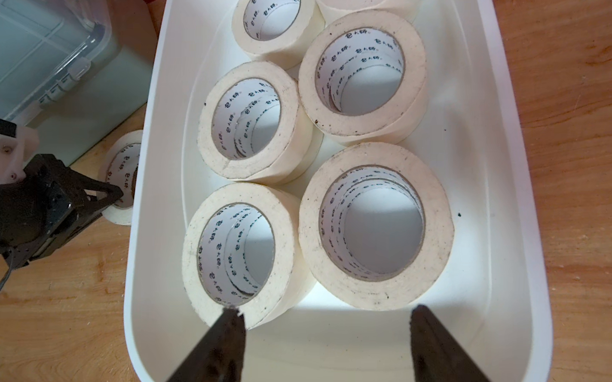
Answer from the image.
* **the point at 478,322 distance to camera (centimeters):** 24.0
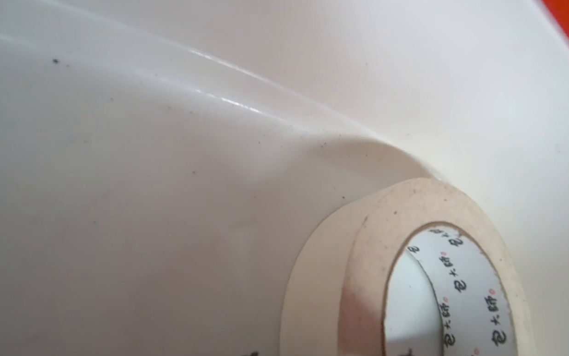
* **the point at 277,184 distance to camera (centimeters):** 12.7
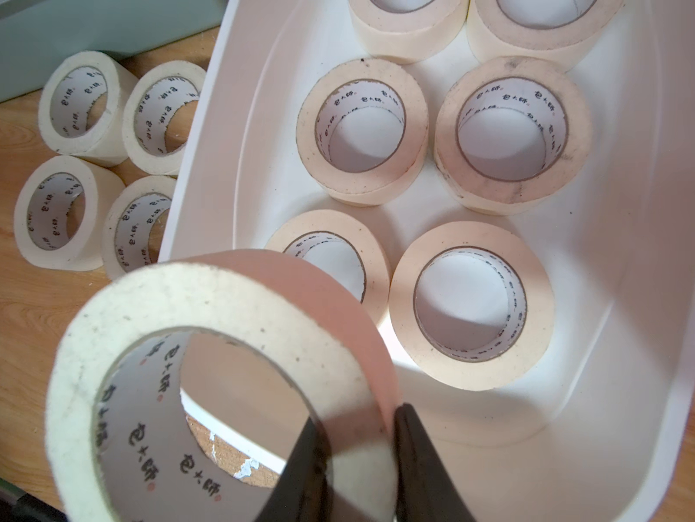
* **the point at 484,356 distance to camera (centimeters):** 19.1
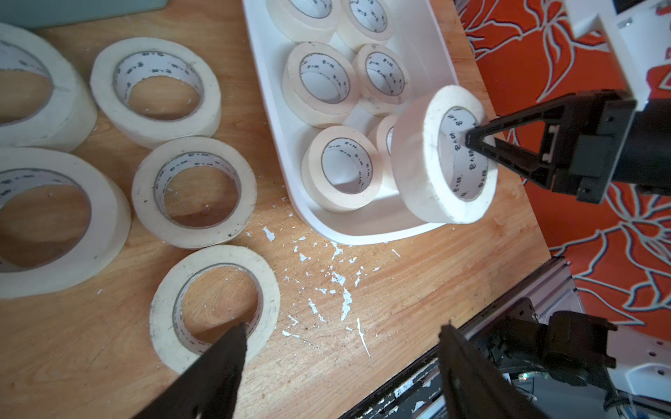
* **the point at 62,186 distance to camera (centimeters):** 22.8
